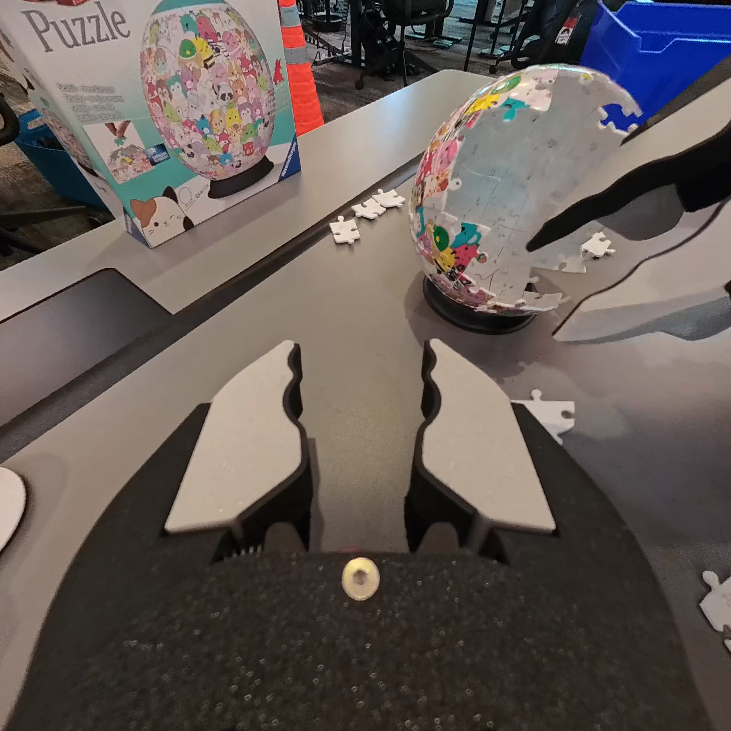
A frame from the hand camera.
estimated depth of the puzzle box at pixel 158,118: 23.3 centimetres.
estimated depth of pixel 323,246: 28.1 centimetres.
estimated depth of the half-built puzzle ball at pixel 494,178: 14.9 centimetres.
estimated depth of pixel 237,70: 25.6 centimetres.
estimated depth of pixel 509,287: 17.3 centimetres.
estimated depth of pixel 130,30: 19.8 centimetres.
